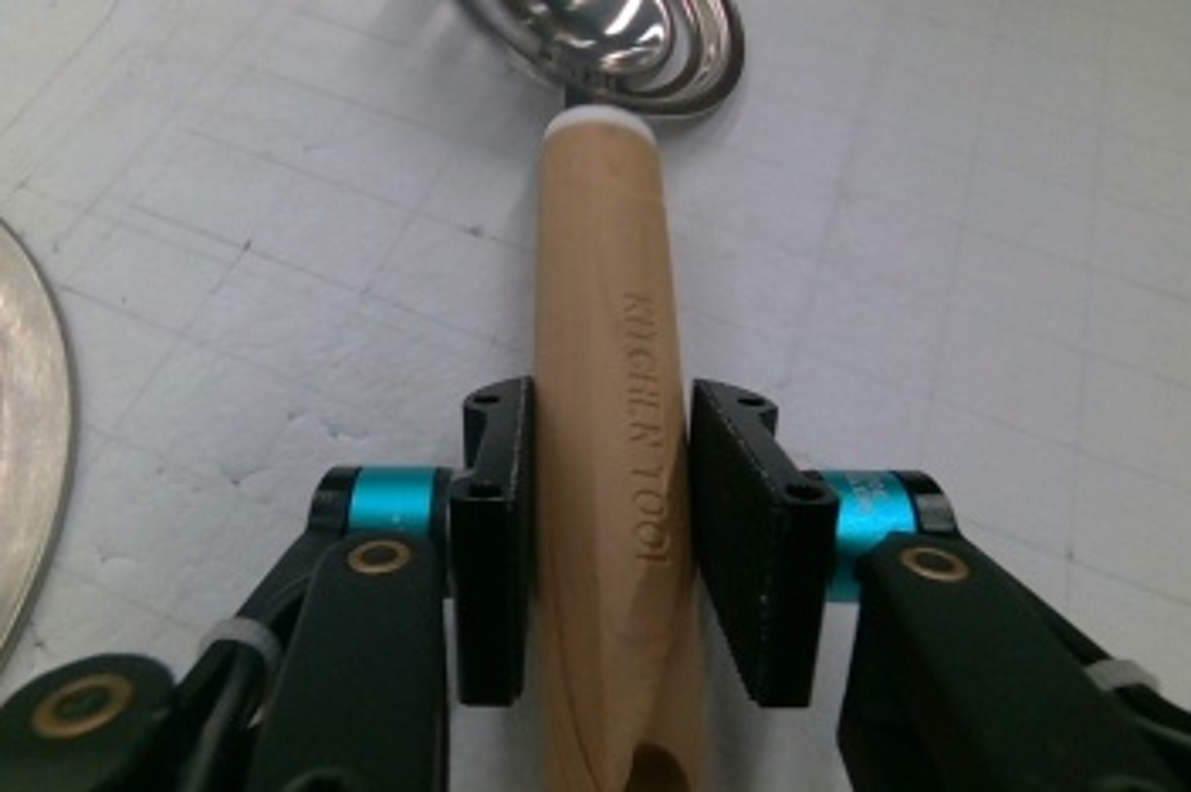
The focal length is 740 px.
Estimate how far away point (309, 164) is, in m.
0.14
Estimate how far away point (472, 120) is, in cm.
14.5
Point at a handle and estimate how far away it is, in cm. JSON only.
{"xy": [617, 634], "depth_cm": 7.4}
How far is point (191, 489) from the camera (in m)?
0.11
